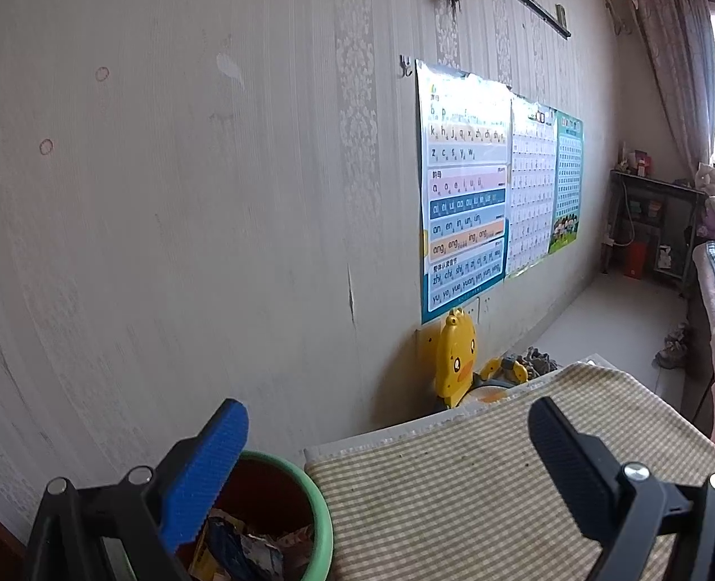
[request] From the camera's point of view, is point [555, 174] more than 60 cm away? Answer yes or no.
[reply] yes
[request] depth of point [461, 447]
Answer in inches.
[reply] 15.4 in
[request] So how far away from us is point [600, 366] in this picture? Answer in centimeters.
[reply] 48.6 cm
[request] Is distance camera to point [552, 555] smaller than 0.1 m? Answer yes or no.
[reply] no
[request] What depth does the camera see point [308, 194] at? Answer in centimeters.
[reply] 51.9 cm
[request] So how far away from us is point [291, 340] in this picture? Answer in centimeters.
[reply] 57.5 cm
